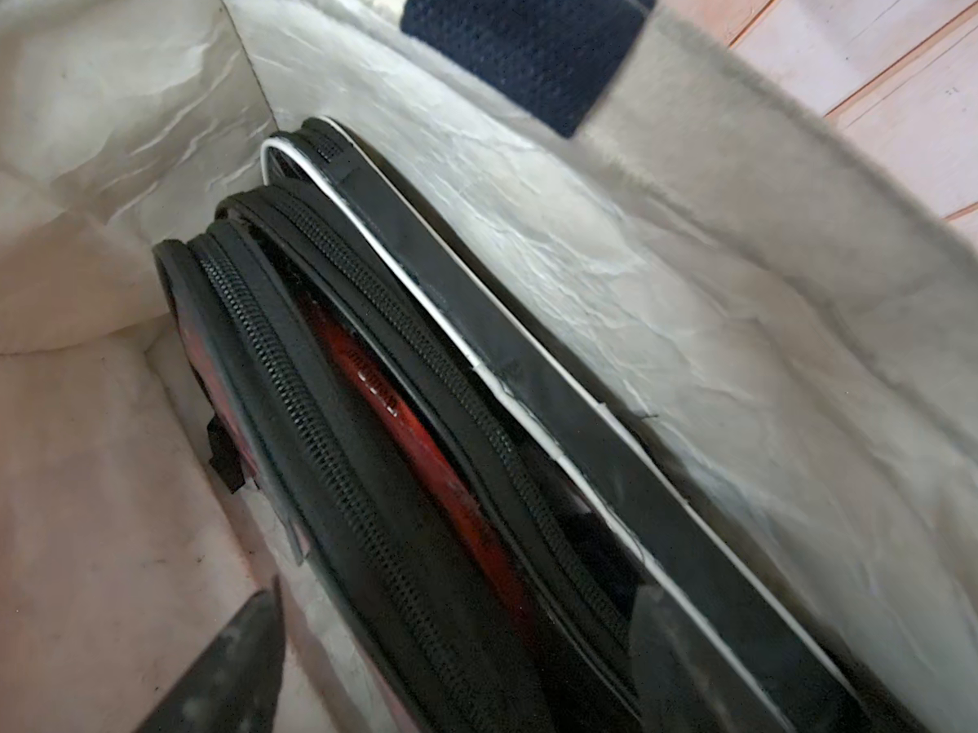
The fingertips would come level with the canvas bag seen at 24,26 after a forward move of 5 cm.
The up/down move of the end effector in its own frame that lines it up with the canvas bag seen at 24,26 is 9 cm up.
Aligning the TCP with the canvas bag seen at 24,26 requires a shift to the left.
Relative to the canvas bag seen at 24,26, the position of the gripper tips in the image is lower.
